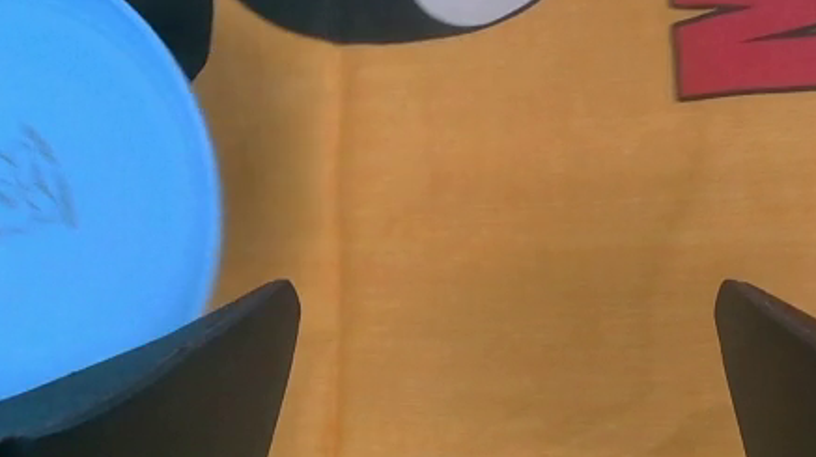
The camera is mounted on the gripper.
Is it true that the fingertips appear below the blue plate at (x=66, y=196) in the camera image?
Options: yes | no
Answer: yes
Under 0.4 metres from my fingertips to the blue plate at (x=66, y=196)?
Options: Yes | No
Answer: Yes
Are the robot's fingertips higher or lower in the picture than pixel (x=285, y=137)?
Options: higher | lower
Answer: lower
